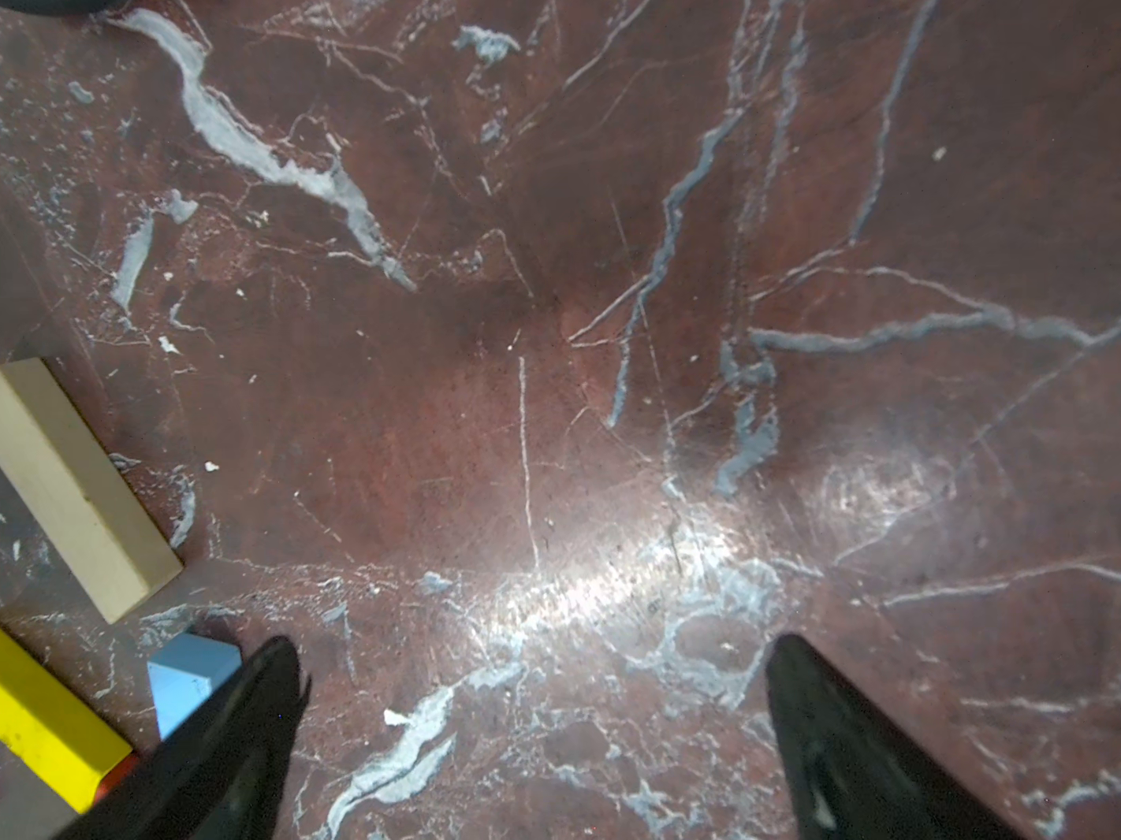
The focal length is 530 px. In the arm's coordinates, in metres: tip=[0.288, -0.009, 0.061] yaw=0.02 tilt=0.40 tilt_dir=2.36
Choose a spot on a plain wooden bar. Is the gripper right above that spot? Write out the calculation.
Plain wooden bar: pixel (31, 428)
Going straight down, the gripper lands at: (589, 523)
Offset right in the picture: about -0.193 m
Offset up in the picture: about 0.011 m
Picture right, in the arm's axes = (cos(yaw), sin(yaw)) = (cos(0.02), sin(0.02)) = (1.000, 0.020)
Picture up, in the arm's axes = (-sin(yaw), cos(yaw)) = (-0.020, 1.000)
Move = offset right * picture right + offset up * picture up = -0.193 * (1.000, 0.020) + 0.011 * (-0.020, 1.000) = (-0.193, 0.007) m
Target = tip + move = (0.288, -0.009) + (-0.193, 0.007) = (0.095, -0.002) m
Distance to move = sqrt((-0.193)^2 + 0.007^2) = 0.193 m
Lined up (within 0.02 m)? 0.193 >= 0.02, so no
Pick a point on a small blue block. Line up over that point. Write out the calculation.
Small blue block: pixel (193, 664)
Going straight down, the gripper lands at: (589, 523)
Offset right in the picture: about -0.139 m
Offset up in the picture: about -0.067 m
Picture right, in the arm's axes = (cos(yaw), sin(yaw)) = (cos(0.02), sin(0.02)) = (1.000, 0.020)
Picture up, in the arm's axes = (-sin(yaw), cos(yaw)) = (-0.020, 1.000)
Move = offset right * picture right + offset up * picture up = -0.139 * (1.000, 0.020) + (-0.067) * (-0.020, 1.000) = (-0.138, -0.070) m
Target = tip + move = (0.288, -0.009) + (-0.138, -0.070) = (0.150, -0.079) m
Distance to move = sqrt((-0.138)^2 + (-0.070)^2) = 0.155 m
Lined up to begin with (within 0.02 m)? 0.155 >= 0.02, so no
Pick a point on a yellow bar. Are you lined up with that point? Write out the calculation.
Yellow bar: pixel (35, 716)
Going straight down, the gripper lands at: (589, 523)
Offset right in the picture: about -0.229 m
Offset up in the picture: about -0.110 m
Picture right, in the arm's axes = (cos(yaw), sin(yaw)) = (cos(0.02), sin(0.02)) = (1.000, 0.020)
Picture up, in the arm's axes = (-sin(yaw), cos(yaw)) = (-0.020, 1.000)
Move = offset right * picture right + offset up * picture up = -0.229 * (1.000, 0.020) + (-0.110) * (-0.020, 1.000) = (-0.227, -0.115) m
Target = tip + move = (0.288, -0.009) + (-0.227, -0.115) = (0.061, -0.124) m
Distance to move = sqrt((-0.227)^2 + (-0.115)^2) = 0.254 m
Lined up (within 0.02 m)? 0.254 >= 0.02, so no
